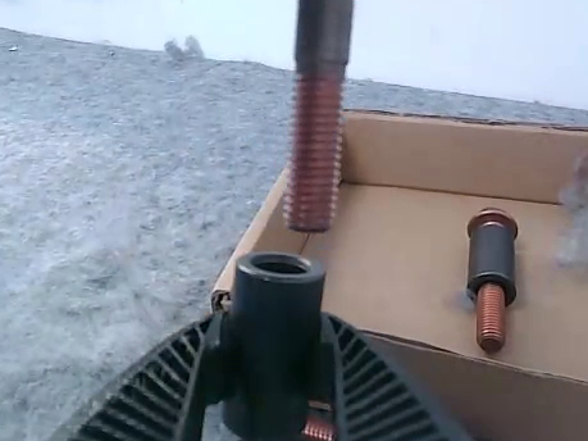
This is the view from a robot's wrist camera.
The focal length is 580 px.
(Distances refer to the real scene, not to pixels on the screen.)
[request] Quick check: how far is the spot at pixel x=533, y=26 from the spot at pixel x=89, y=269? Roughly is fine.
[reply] The straight-line distance between the spot at pixel x=533, y=26 and the spot at pixel x=89, y=269 is 13 inches.
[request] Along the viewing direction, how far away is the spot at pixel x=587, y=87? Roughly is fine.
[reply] In this image, the depth of the spot at pixel x=587, y=87 is roughly 15 inches.
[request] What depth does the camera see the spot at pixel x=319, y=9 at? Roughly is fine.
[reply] The spot at pixel x=319, y=9 has a depth from the camera of 4 inches.
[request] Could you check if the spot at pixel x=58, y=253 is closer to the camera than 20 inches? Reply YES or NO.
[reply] YES.
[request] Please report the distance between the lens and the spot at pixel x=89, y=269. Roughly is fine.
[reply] The spot at pixel x=89, y=269 sits 10 inches from the camera.
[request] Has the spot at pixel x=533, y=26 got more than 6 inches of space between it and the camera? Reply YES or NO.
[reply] YES.
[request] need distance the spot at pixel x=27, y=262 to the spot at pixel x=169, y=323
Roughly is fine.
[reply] The Euclidean distance from the spot at pixel x=27, y=262 to the spot at pixel x=169, y=323 measures 3 inches.
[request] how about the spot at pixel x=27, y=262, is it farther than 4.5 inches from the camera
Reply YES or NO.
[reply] YES.
